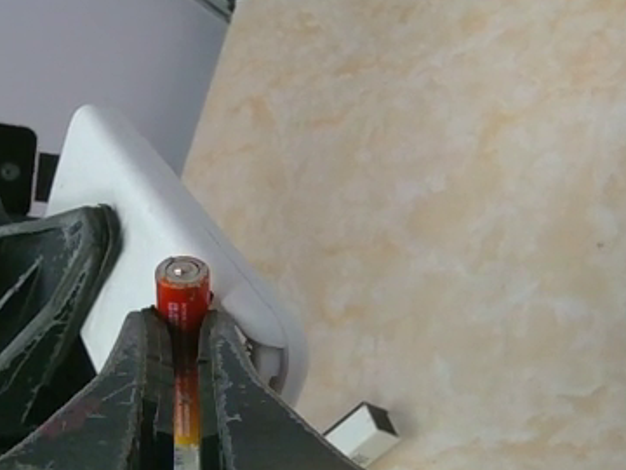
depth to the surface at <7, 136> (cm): 31
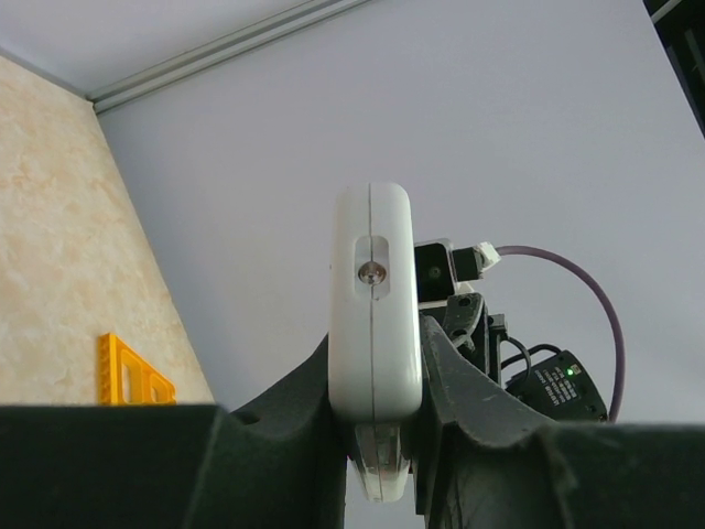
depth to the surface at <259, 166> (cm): 83
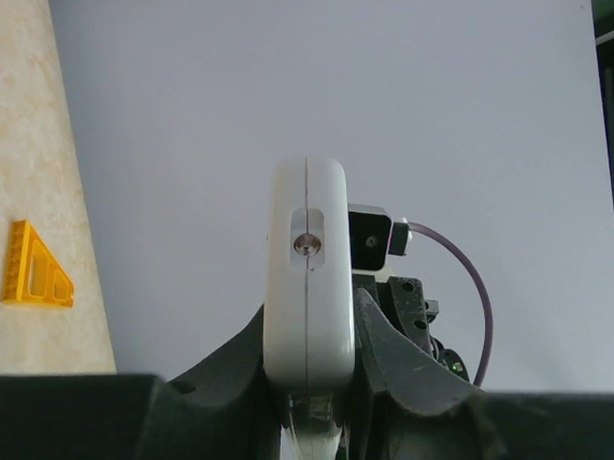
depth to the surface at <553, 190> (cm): 86
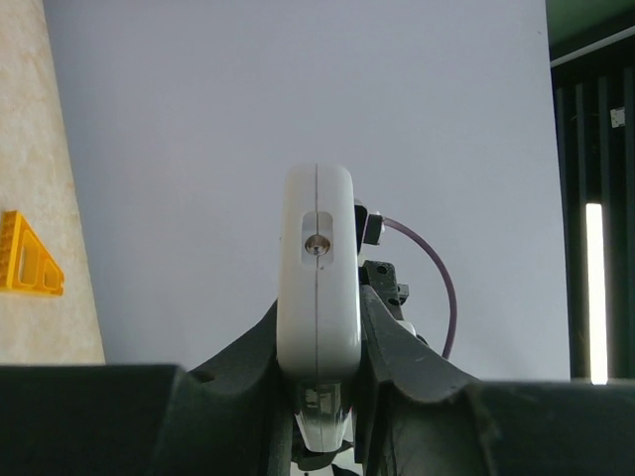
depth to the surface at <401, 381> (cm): 8
